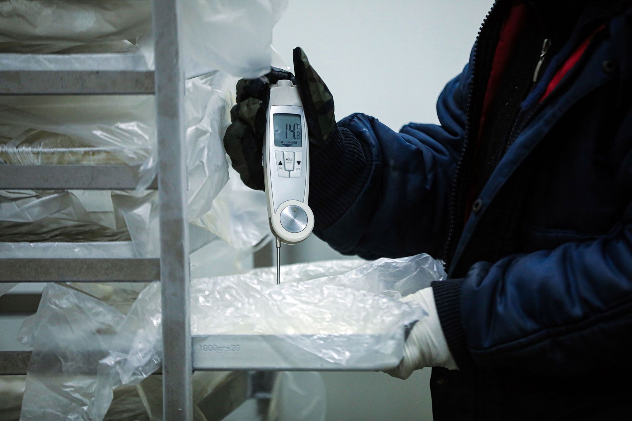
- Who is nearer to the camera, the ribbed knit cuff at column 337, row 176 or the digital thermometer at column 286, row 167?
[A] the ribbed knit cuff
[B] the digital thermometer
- B
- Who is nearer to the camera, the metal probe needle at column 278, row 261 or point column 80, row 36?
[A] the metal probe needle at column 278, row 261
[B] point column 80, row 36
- B
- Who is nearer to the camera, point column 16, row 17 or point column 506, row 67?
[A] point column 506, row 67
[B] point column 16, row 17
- B
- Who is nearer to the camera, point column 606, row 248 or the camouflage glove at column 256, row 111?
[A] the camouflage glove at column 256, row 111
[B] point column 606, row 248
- B
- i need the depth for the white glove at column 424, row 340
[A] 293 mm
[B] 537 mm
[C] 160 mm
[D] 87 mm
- B
